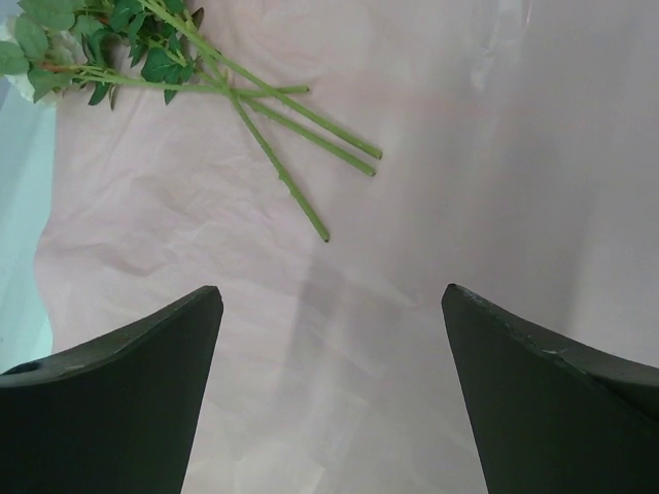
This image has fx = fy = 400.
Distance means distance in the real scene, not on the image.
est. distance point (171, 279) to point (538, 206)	26.4 centimetres
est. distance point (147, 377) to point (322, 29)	28.8 centimetres
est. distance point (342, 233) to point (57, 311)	30.0 centimetres
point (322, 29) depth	30.0 centimetres
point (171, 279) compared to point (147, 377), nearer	Point (147, 377)
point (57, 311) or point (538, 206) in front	Point (538, 206)
